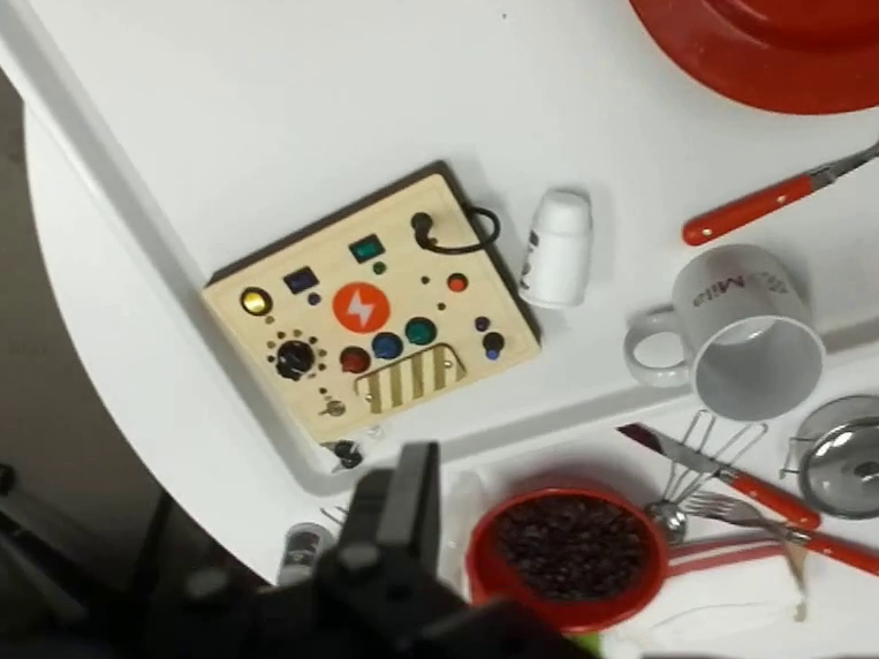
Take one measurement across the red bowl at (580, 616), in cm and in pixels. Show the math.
Physical size: about 16.9 cm
Edges: (465, 560), (667, 560)
Size in pixels = 667 - 465 = 202 px
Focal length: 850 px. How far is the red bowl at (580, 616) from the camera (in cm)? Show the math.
Distance = focal length * physical size / size in pixels = 850 * 16.9 / 202 = 71.1 cm
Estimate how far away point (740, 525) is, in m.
0.734
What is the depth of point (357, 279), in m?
0.580
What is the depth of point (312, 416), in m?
0.653
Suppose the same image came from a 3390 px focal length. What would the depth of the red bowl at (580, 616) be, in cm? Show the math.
Distance = focal length * physical size / size in pixels = 3390 * 16.9 / 202 = 283.6 cm
